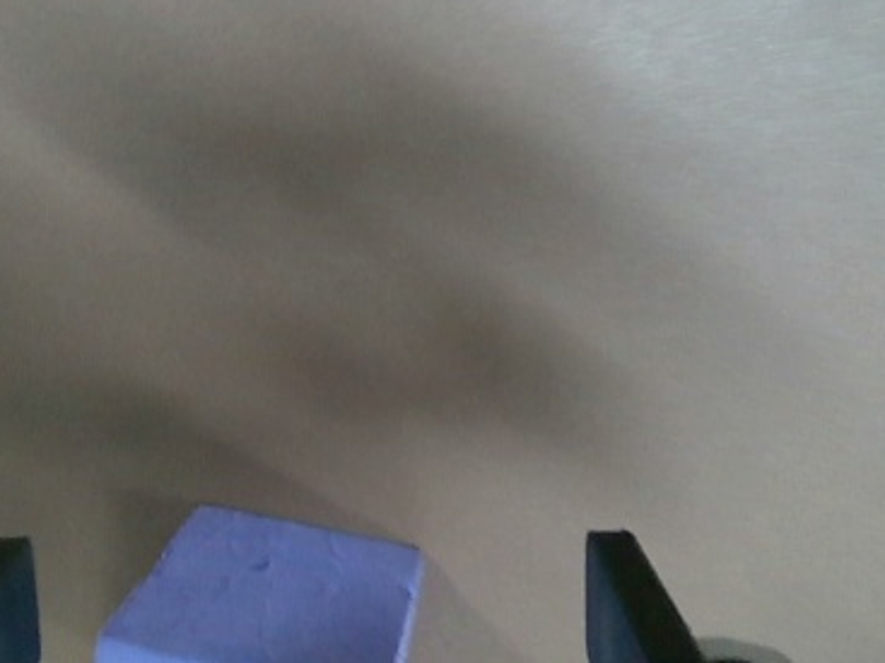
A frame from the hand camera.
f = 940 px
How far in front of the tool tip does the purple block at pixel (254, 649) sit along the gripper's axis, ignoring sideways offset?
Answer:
That'd be 1.9 cm.
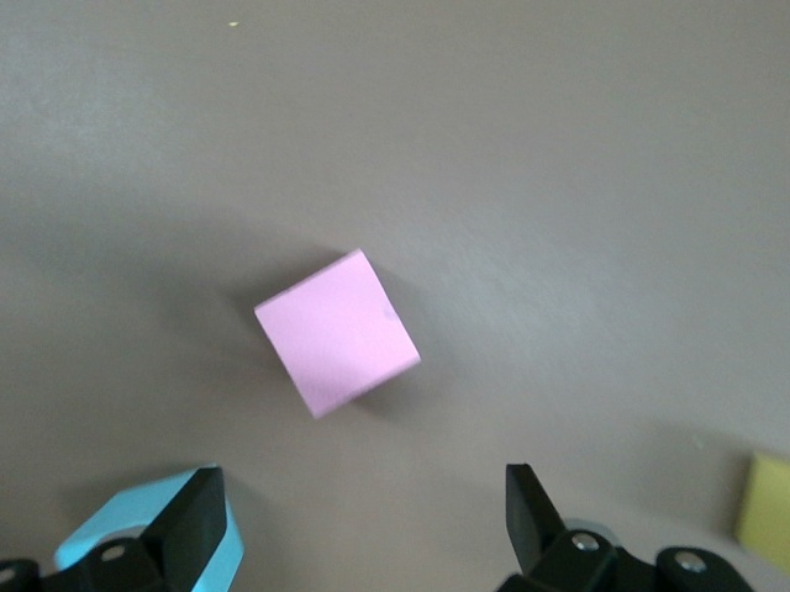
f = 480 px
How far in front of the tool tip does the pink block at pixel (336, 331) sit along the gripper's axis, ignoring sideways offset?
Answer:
That'd be 6.9 cm.
